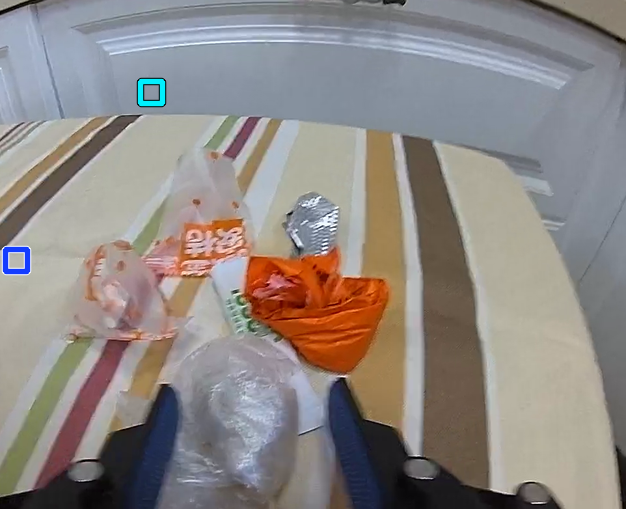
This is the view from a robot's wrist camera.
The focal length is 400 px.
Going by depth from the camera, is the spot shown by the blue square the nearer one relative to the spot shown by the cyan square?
Yes.
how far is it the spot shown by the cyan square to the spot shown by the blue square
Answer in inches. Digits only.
13.1
